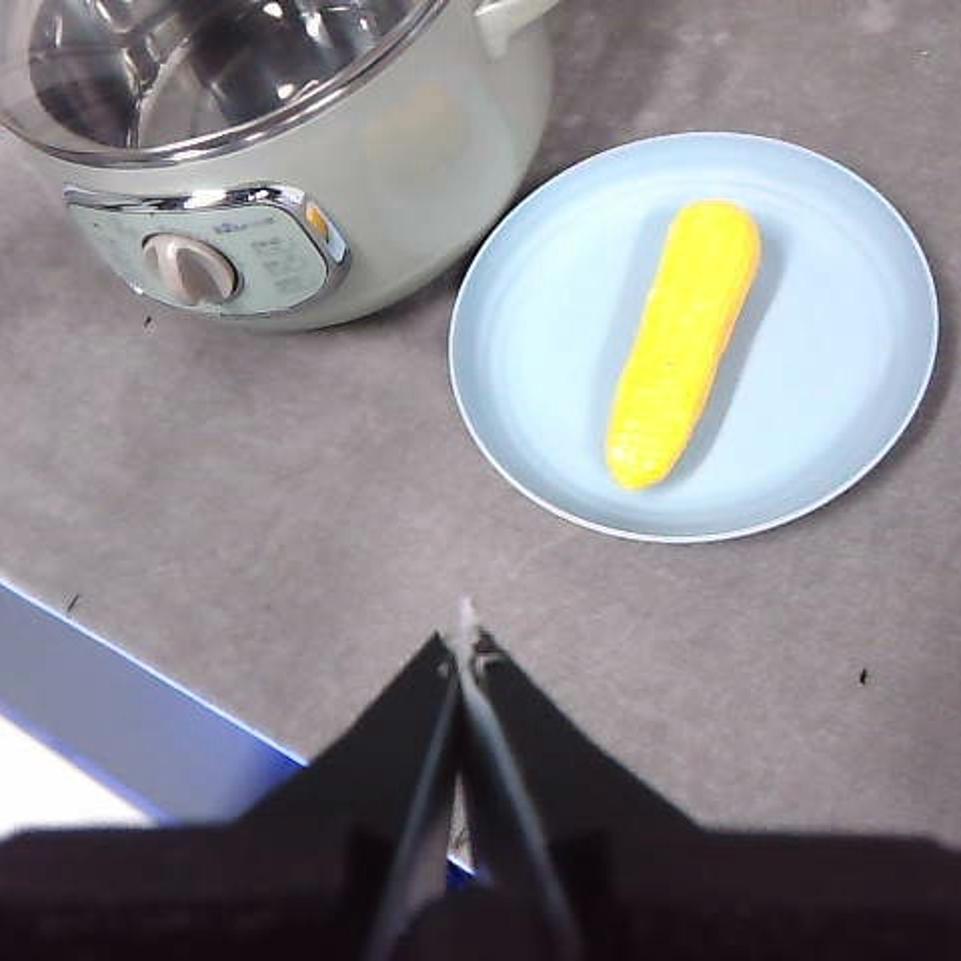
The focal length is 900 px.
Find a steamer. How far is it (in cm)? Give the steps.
Position in the image: (407, 181)
Edges: (39, 165), (527, 165)
Size in pixels = 527 - 39 = 488 px
Physical size ~ 21.3 cm
Distance = focal length * physical size / size in pixels = 900 * 21.3 / 488 = 39.3 cm
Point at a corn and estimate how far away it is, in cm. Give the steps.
Position in the image: (683, 343)
Edges: (631, 488), (730, 203)
Size in pixels = sqrt((730 - 631)**2 + (488 - 203)**2) = 302 px
Physical size ~ 12.9 cm
Distance = focal length * physical size / size in pixels = 900 * 12.9 / 302 = 38.4 cm
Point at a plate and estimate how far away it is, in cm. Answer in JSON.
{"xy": [845, 241], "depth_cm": 39.6}
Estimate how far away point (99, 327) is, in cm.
49.9
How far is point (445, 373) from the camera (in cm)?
43.2
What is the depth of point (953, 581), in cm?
33.8
